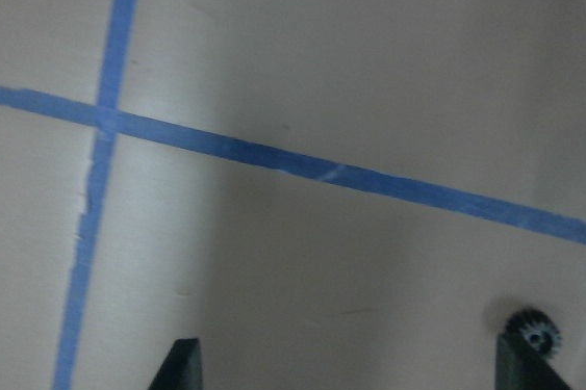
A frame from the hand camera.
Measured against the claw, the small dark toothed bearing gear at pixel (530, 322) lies right.
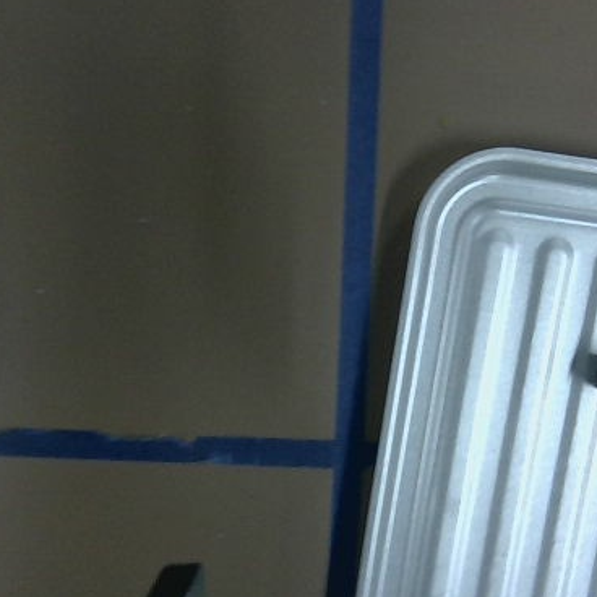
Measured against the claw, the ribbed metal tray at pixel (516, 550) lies right.
